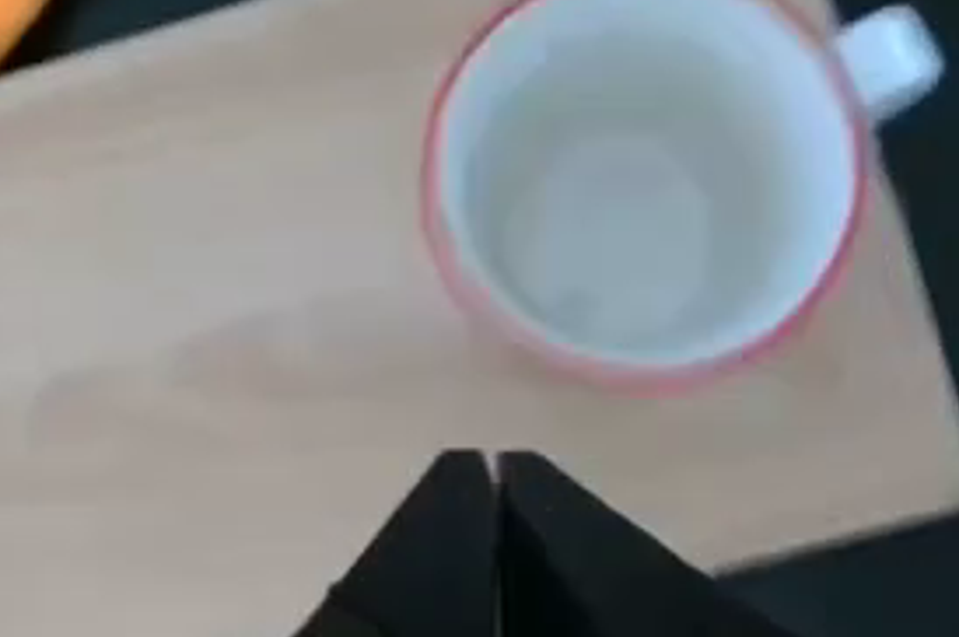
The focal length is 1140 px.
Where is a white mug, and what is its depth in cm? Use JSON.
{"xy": [614, 148], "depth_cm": 32.8}
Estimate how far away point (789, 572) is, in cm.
35.9
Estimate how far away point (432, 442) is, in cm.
32.8
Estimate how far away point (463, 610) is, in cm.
7.2
